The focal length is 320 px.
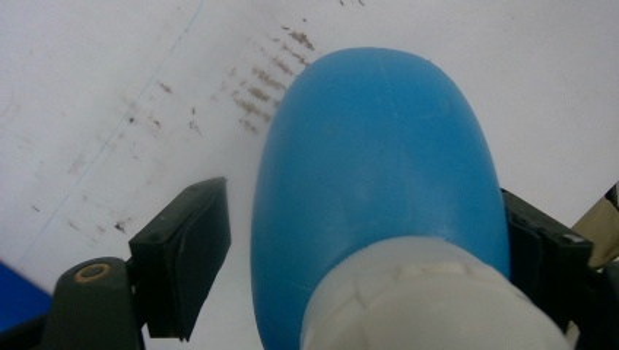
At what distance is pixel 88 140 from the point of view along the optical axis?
0.21 meters

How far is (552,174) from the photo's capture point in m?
0.23

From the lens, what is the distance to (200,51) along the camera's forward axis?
20.5cm

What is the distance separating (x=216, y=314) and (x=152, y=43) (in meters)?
0.20

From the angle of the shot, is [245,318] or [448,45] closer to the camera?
[448,45]

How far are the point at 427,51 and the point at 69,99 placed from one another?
0.785ft

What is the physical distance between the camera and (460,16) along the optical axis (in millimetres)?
207

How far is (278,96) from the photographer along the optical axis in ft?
0.70

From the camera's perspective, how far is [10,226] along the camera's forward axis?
0.724 feet

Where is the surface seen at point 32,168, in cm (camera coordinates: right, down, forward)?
(-18.9, -0.5, 21.4)

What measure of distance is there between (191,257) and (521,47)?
0.24m

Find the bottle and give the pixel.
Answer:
(380, 168)

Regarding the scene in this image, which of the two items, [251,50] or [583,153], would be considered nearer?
[251,50]

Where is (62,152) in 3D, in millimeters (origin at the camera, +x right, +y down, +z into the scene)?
(-168, -16, 213)

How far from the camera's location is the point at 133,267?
68 mm

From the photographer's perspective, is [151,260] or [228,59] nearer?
[151,260]

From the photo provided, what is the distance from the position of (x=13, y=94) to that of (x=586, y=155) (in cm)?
39.6

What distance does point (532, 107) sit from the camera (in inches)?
8.65
